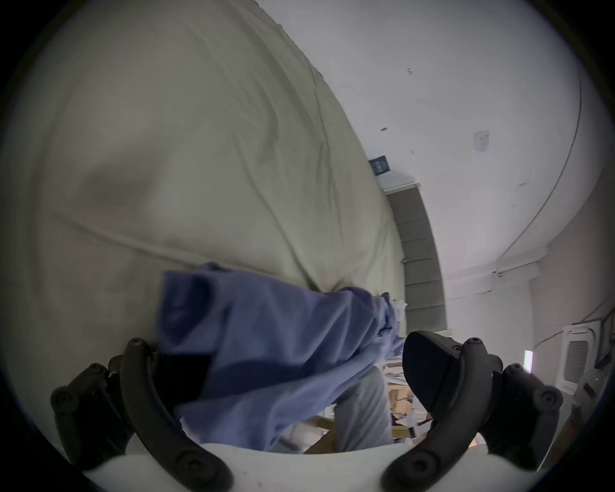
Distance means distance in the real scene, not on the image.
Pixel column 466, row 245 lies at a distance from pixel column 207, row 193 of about 2.166 m.
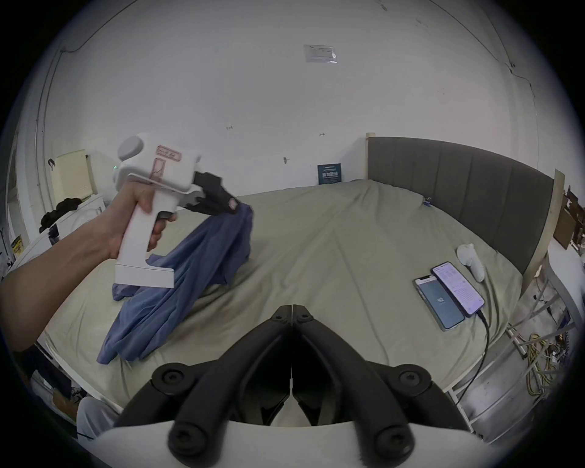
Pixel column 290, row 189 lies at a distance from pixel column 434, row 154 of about 0.843 m.
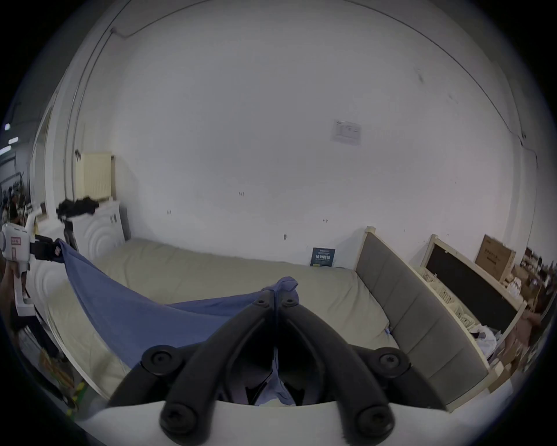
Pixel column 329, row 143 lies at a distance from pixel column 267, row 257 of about 0.950 m.
